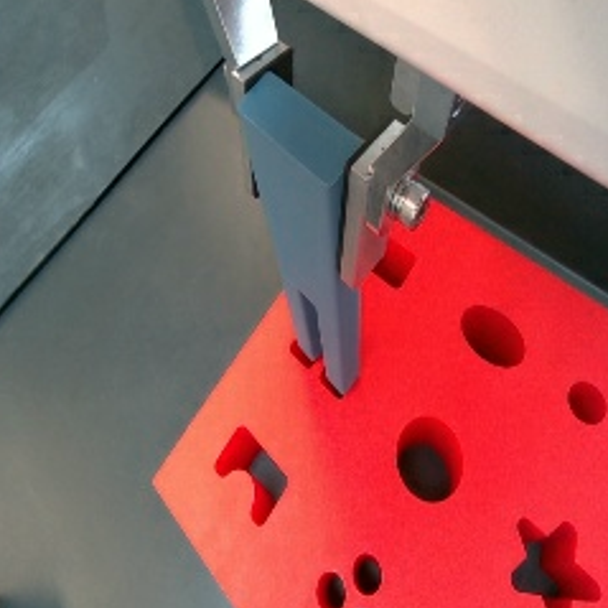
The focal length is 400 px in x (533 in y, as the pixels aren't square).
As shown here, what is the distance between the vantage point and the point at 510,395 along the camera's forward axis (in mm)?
225

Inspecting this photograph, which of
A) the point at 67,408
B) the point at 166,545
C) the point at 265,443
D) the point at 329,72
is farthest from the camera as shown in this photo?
the point at 329,72

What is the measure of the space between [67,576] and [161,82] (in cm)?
36.2

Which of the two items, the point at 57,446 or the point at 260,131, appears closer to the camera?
the point at 260,131

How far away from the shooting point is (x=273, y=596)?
0.208 meters

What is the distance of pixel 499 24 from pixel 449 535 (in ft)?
0.633

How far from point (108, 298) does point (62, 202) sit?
0.102 meters

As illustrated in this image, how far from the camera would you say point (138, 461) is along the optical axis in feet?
0.980

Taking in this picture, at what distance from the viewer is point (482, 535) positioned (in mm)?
204

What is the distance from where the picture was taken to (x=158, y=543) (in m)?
0.275

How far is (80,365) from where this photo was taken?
338mm

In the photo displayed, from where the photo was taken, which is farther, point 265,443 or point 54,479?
point 54,479

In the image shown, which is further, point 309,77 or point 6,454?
point 309,77

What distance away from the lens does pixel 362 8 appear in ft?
0.268

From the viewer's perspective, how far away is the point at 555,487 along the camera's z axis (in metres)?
0.206

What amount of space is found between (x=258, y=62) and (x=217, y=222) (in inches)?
10.04

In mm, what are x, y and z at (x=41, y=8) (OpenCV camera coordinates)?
(-262, -221, 381)

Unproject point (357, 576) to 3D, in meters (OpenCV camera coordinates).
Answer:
(0.029, 0.112, 0.219)

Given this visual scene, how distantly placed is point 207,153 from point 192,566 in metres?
0.286

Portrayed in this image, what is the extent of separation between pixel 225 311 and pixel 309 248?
0.678 feet

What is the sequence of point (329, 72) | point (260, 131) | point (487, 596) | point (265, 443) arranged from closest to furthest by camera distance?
point (260, 131) → point (487, 596) → point (265, 443) → point (329, 72)

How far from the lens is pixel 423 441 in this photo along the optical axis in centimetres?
25.9

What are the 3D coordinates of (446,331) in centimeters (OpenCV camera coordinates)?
(8.7, 1.3, 24.5)
